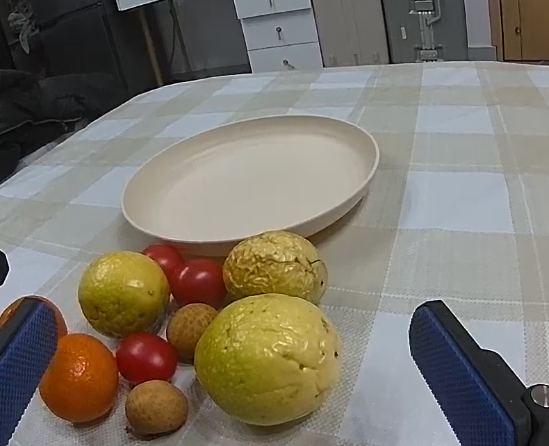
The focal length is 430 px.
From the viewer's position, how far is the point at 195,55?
3015 millimetres

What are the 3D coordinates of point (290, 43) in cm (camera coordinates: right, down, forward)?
(10.3, -101.0, 226.4)

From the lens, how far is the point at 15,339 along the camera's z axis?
0.083 meters

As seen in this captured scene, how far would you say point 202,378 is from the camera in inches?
6.19

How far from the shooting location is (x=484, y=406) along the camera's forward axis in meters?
0.072

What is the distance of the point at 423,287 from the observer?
0.223 metres

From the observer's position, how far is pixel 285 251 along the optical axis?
0.660 feet

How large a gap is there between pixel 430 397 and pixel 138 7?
9.322 feet

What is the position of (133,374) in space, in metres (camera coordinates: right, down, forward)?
(-0.064, 0.071, 0.181)

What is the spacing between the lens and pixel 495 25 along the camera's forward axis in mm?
2496

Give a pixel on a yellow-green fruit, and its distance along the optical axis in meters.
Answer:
[124,292], 0.198 meters

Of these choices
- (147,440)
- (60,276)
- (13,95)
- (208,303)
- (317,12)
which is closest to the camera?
(147,440)

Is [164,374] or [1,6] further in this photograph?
[1,6]

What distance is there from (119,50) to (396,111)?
2.386 m

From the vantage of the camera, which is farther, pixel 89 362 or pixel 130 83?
pixel 130 83

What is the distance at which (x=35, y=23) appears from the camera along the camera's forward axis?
92.92 inches

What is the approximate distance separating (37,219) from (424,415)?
0.378 meters

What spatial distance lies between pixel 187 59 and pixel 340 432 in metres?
3.239

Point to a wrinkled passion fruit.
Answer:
(275, 267)

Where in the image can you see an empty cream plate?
(249,180)

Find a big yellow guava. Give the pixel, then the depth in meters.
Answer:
[267, 357], 0.143 meters
